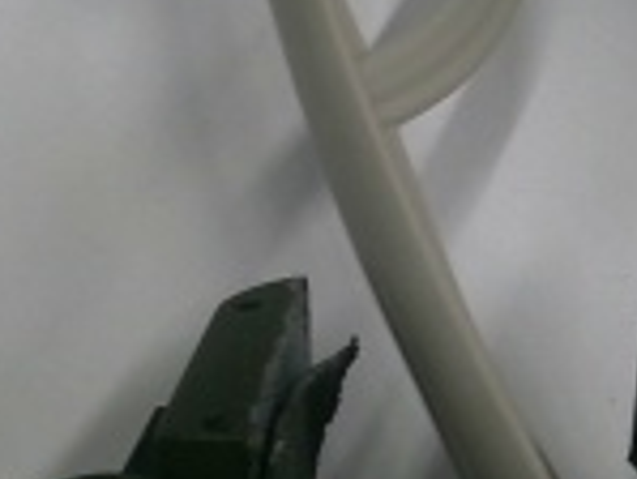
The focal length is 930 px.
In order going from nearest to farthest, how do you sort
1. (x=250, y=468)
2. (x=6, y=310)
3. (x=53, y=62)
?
(x=250, y=468) → (x=6, y=310) → (x=53, y=62)

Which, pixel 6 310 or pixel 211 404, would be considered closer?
pixel 211 404

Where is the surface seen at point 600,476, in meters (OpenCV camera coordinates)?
(0.037, 0.031, 0.117)

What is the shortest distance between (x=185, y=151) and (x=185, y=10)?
0.087ft

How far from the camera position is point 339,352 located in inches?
4.68

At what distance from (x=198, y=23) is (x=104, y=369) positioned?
0.059 m

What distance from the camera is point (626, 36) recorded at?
0.160 m

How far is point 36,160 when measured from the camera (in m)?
0.130

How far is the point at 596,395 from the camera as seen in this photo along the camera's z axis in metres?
0.123

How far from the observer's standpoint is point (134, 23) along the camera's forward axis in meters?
0.145

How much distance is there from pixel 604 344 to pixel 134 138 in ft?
0.237

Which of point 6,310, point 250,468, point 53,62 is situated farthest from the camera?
point 53,62

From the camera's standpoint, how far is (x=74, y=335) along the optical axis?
0.117 m

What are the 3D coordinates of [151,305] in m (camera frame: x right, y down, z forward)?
(-0.021, 0.009, 0.121)

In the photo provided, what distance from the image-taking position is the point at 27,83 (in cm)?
13.6

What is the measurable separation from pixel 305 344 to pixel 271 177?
0.140 feet

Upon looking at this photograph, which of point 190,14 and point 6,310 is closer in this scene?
point 6,310

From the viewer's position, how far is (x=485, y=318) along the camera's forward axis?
0.127 meters

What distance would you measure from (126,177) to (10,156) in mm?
15

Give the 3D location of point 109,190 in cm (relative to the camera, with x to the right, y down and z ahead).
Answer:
(-2.8, -0.6, 12.9)

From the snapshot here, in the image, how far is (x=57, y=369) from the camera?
0.377 feet

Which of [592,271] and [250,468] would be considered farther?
[592,271]

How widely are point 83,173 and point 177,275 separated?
0.79 inches
